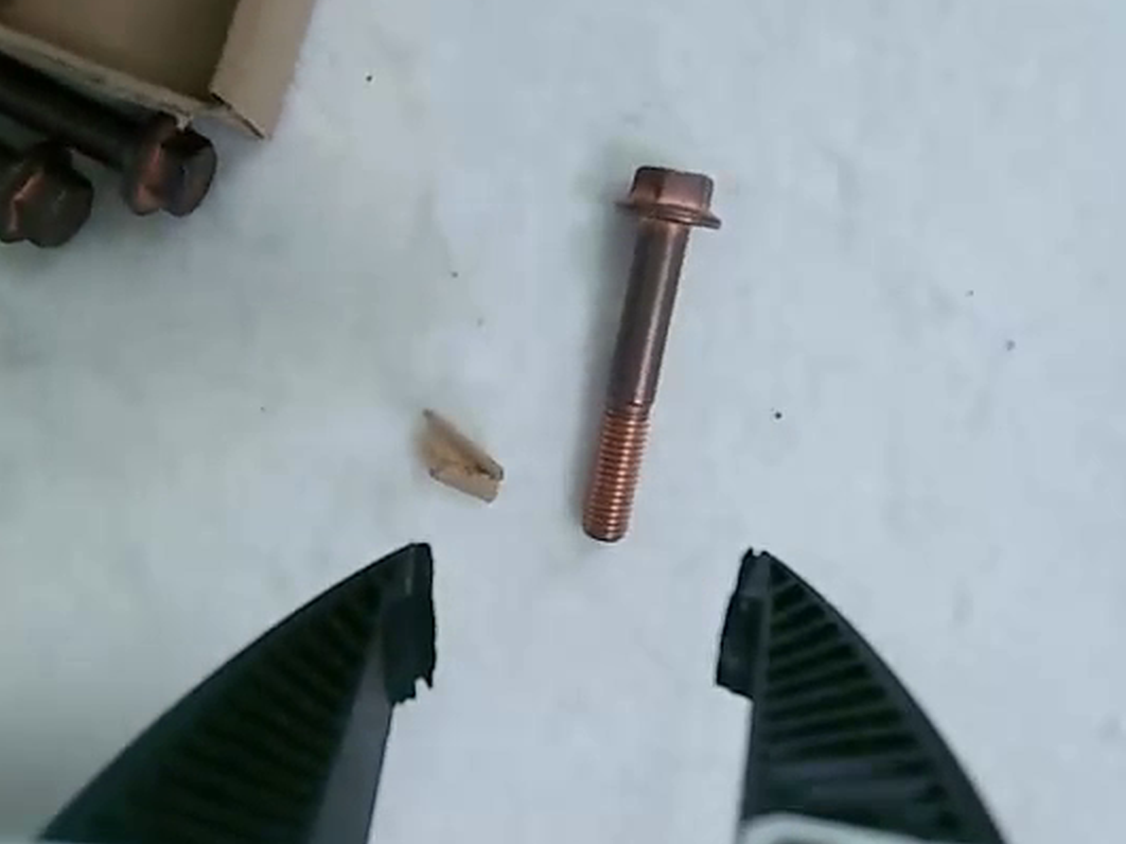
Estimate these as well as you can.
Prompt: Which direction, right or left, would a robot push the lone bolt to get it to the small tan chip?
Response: left

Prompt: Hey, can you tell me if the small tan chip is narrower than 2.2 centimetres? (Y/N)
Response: Y

